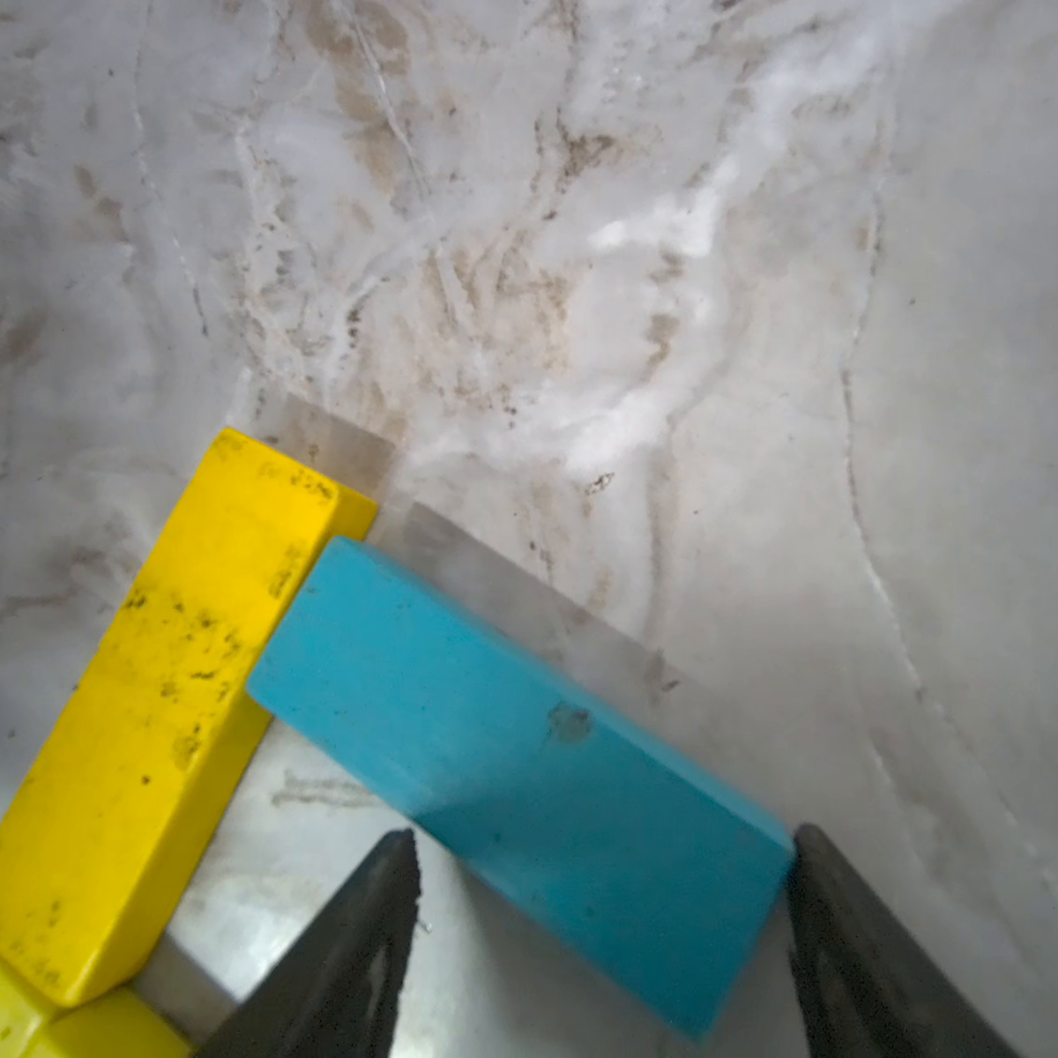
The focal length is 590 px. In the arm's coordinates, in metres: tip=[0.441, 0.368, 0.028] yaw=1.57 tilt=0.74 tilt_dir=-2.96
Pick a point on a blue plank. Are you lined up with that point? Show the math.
Blue plank: pixel (502, 732)
Going straight down, the gripper lands at: (607, 864)
Error right in the picture: about -0.016 m
Error up in the picture: about 0.019 m
Picture right, in the arm's axes = (cos(yaw), sin(yaw)) = (cos(1.57), sin(1.57)) = (0.001, 1.000)
Picture up, in the arm's axes = (-sin(yaw), cos(yaw)) = (-1.000, 0.001)
Move = error right * picture right + error up * picture up = -0.016 * (0.001, 1.000) + 0.019 * (-1.000, 0.001) = (-0.019, -0.016) m
Target = tip + move = (0.441, 0.368) + (-0.019, -0.016) = (0.422, 0.352) m
Length of the move = sqrt((-0.019)^2 + (-0.016)^2) = 0.025 m
Lined up (within 0.02 m)? 0.025 >= 0.02, so no
